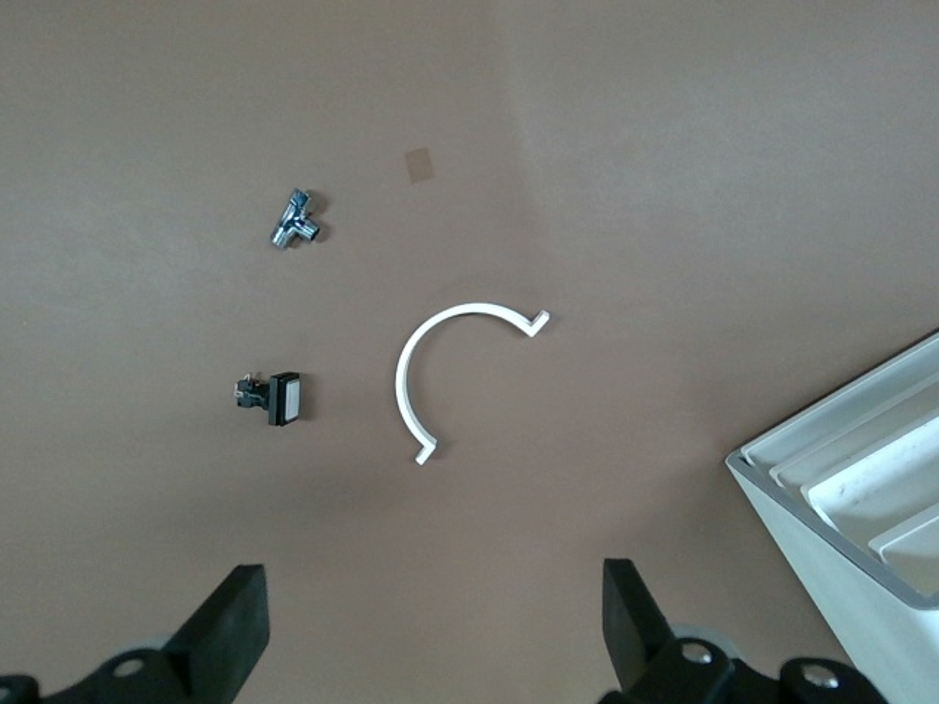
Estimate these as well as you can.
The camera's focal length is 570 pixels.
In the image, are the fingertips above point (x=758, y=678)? yes
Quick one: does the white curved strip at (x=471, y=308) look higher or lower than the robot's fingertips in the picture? higher
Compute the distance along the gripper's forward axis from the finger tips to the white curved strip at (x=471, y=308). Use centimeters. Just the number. 40.7
